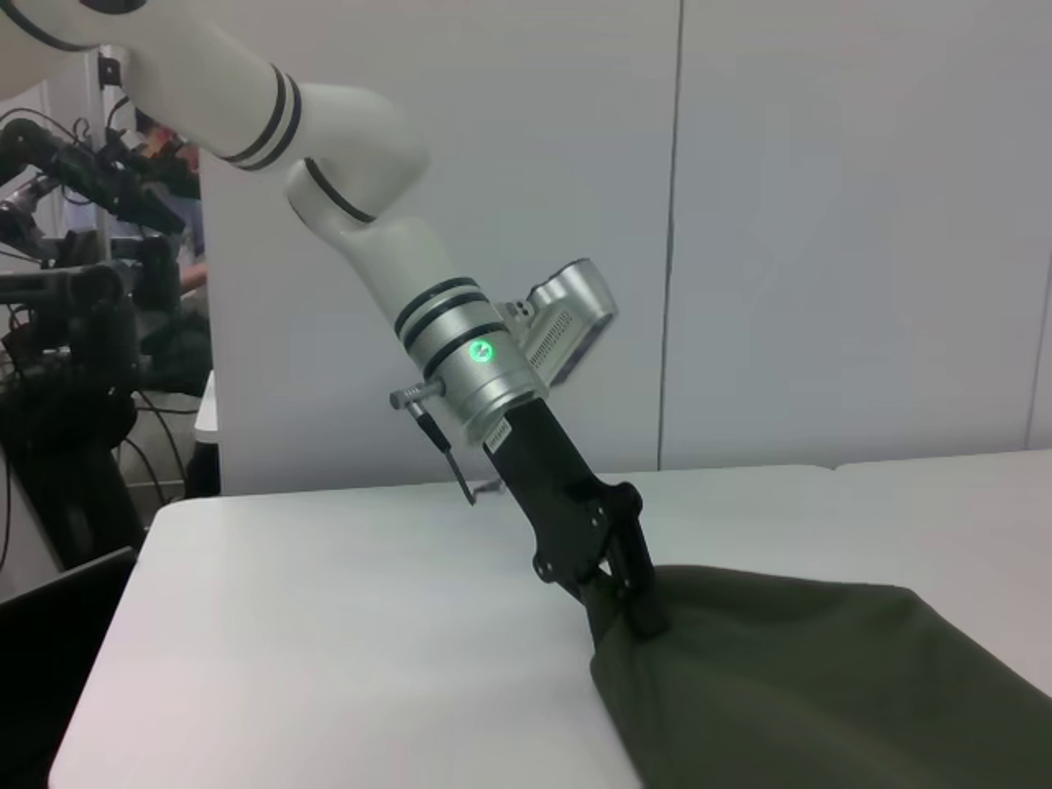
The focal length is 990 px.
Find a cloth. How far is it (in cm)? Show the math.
Position in the image: (779, 681)
Edge pixels: (594, 678), (1019, 678)
Apparent size = 1019 - 594 = 425 px
True size: about 23.0 cm
Distance from the camera = focal length * true size / apparent size = 990 * 23.0 / 425 = 53.6 cm
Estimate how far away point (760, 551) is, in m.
0.743
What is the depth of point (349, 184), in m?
0.589
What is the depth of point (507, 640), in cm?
60.3
